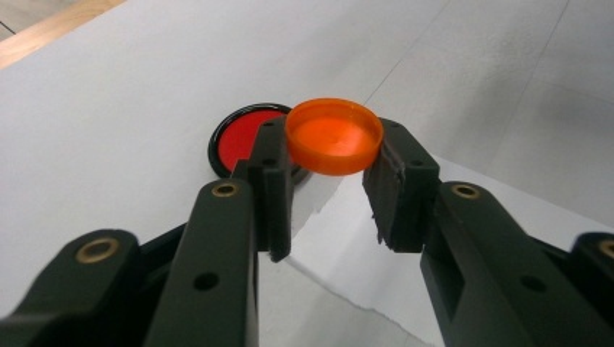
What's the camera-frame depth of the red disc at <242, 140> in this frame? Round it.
It's roughly 8 inches from the lens.
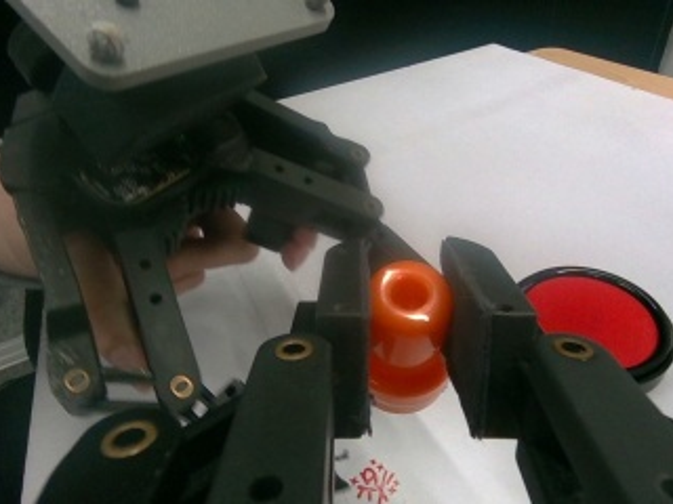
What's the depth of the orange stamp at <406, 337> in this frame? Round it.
It's roughly 3 inches from the lens.
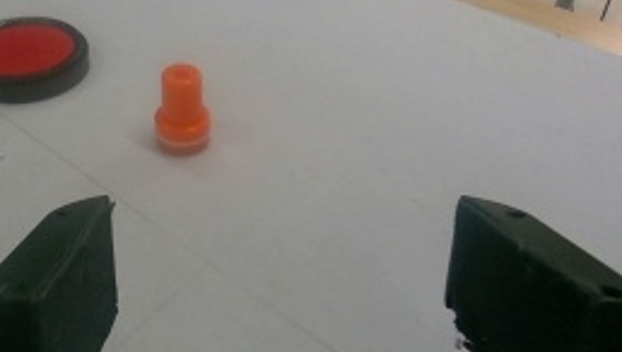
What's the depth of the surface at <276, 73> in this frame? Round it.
It's roughly 12 inches from the lens.
